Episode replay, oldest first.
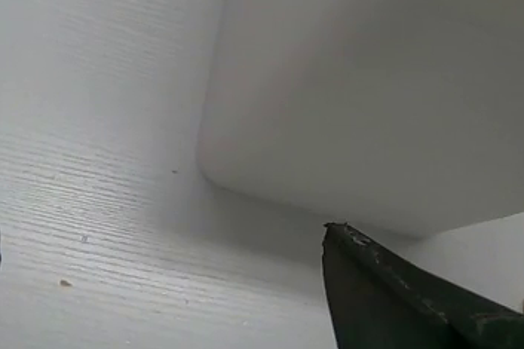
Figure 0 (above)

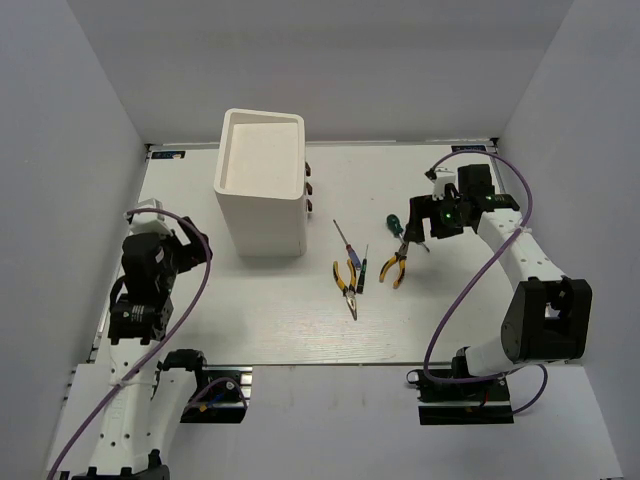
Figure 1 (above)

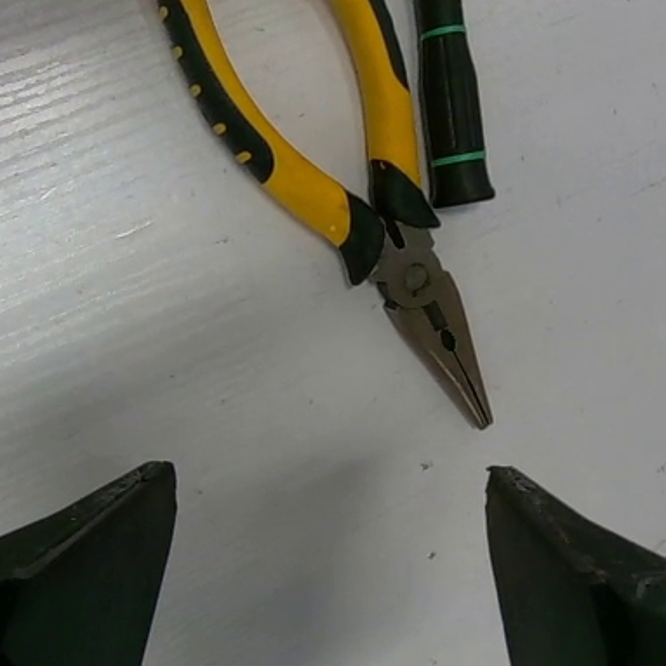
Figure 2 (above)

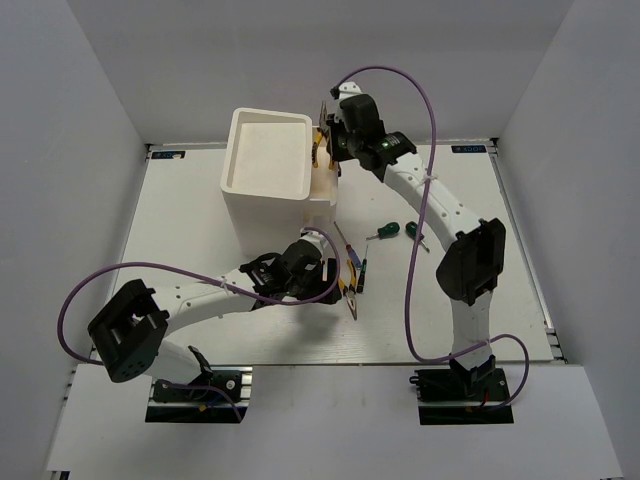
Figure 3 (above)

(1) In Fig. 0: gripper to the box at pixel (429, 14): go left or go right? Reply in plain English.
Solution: Looks like right.
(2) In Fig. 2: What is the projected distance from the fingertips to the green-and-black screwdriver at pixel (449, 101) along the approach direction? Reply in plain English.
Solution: That'd be 11.0 centimeters.
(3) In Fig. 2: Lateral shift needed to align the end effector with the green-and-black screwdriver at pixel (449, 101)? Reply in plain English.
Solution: 3.3 centimeters right, more or less.
